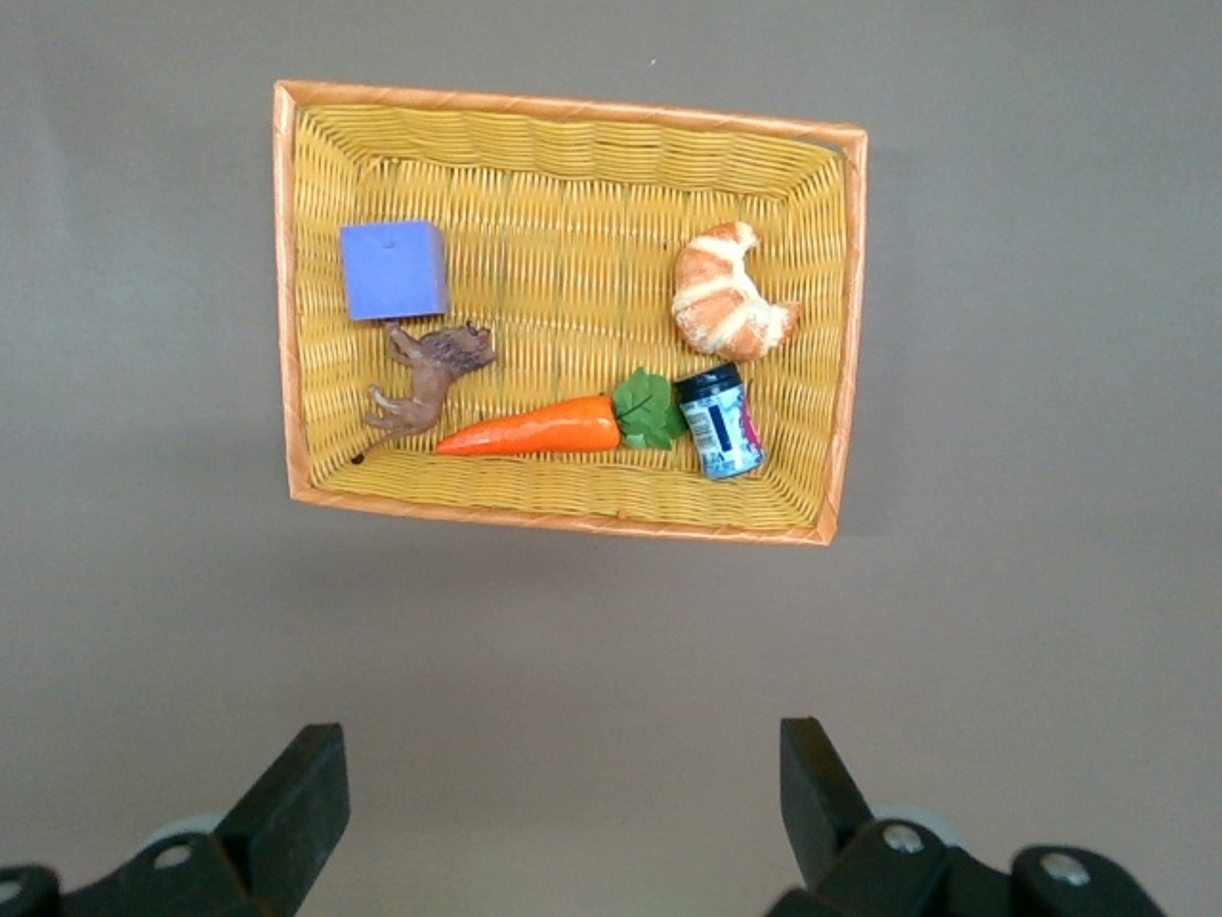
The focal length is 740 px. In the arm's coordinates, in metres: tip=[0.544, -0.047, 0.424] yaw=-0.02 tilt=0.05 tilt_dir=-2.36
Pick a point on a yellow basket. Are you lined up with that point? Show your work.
Yellow basket: at (573, 106)
Going straight down, the gripper lands at: (616, 458)
Error right in the image ≈ -0.023 m
Error up in the image ≈ 0.237 m
Image right, in the arm's axes = (cos(yaw), sin(yaw)) = (cos(-0.02), sin(-0.02)) = (1.000, -0.020)
Image up, in the arm's axes = (-sin(yaw), cos(yaw)) = (0.020, 1.000)
Move = error right × image right + error up × image up = -0.023 × (1.000, -0.020) + 0.237 × (0.020, 1.000) = (-0.018, 0.237) m
Goal = tip + move = (0.544, -0.047) + (-0.018, 0.237) = (0.526, 0.190) m
Distance to move = √((-0.018)² + 0.237²) = 0.238 m
Lined up (within 0.02 m)? 0.238 ≥ 0.02, so no
